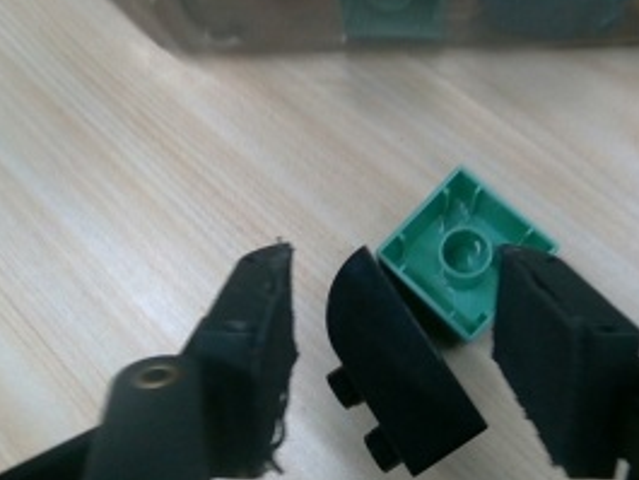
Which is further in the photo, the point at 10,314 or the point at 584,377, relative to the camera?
the point at 10,314

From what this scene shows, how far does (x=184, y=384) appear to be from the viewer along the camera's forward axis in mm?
66

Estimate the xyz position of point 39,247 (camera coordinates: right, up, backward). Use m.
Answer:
(-0.091, -0.002, -0.176)

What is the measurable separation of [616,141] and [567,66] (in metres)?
0.028

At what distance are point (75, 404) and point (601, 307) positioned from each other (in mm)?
147

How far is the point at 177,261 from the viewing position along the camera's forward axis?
165 mm

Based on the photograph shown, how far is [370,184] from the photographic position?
0.160 meters

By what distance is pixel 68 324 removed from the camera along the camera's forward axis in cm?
16.6

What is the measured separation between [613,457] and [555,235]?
8.5 centimetres

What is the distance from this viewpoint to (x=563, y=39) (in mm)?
157

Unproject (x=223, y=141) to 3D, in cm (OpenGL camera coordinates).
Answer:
(-3.1, 3.2, -17.4)

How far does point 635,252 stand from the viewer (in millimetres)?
140

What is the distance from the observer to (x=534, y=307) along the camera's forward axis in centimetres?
8.0

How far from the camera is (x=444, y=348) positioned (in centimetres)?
14.2

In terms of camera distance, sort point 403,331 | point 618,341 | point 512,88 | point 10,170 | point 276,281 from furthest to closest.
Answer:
point 10,170, point 512,88, point 403,331, point 276,281, point 618,341

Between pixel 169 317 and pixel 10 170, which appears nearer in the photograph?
pixel 169 317

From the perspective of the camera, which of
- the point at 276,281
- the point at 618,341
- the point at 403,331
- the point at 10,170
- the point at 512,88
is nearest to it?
the point at 618,341

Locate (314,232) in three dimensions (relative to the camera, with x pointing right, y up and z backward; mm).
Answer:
(-1, 2, -159)

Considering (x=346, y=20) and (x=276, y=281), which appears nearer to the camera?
(x=276, y=281)

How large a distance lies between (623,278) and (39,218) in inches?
7.13

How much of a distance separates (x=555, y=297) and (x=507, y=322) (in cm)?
1.6

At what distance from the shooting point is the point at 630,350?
0.066m

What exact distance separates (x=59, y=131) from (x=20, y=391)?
87 millimetres
